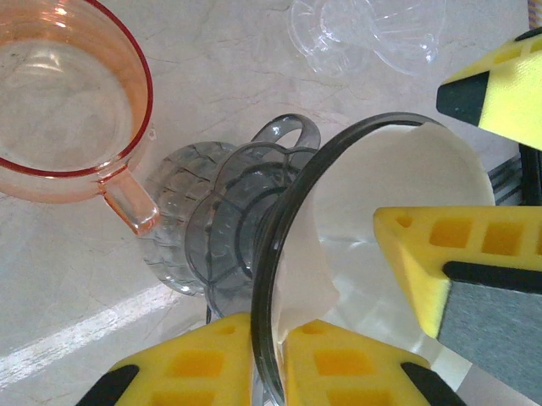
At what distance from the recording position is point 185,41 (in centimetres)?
23.5

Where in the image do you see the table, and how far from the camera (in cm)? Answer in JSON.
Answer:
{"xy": [212, 59], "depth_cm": 24.7}

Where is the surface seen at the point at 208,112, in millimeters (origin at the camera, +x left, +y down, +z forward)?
(43, -69, 249)

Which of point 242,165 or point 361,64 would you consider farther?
point 361,64

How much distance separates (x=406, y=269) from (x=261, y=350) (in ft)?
0.152

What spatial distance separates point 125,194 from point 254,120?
142 millimetres

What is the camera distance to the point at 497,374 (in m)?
0.090

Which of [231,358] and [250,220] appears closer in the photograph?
[231,358]

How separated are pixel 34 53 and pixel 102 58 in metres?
0.036

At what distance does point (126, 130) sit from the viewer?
0.220m

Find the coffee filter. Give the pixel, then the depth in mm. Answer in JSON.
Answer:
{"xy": [398, 186], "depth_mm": 123}

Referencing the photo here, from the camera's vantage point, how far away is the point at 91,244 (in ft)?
0.701

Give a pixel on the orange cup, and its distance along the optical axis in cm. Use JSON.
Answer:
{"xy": [59, 93], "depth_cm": 19.9}

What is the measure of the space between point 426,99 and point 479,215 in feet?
1.138

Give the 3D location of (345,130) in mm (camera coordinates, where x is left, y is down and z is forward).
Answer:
(-22, -20, 92)

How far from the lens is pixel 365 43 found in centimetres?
32.7

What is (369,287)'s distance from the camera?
13.8 centimetres

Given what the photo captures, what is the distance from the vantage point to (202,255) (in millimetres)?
155

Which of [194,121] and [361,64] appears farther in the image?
[361,64]

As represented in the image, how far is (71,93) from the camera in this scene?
0.202 metres

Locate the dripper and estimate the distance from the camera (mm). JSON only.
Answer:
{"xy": [224, 228], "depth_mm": 154}
